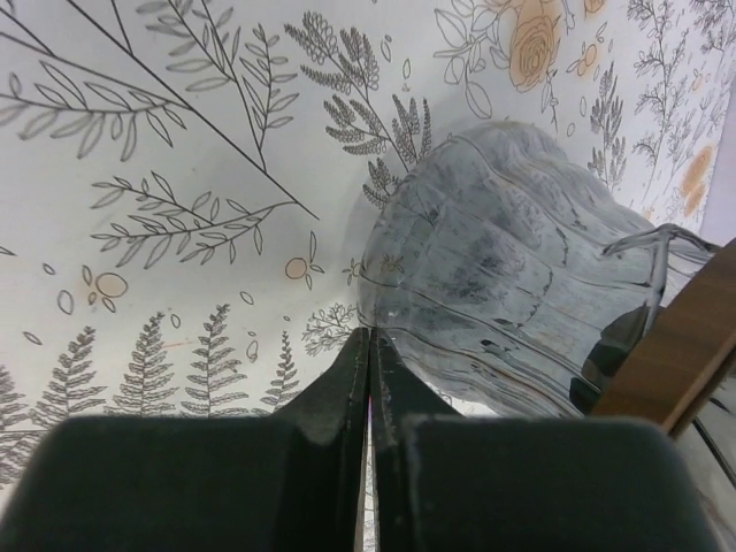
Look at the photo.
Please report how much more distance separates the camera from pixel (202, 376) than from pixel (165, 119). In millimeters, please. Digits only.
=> 44
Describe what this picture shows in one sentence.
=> A black gripper points toward a clear, ridged object with a brown part at the right, over a white surface printed with leaves and flowers.
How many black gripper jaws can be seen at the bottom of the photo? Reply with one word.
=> Two
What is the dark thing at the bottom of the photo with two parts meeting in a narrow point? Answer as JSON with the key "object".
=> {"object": "gripper"}
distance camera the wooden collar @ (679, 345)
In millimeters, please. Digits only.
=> 89
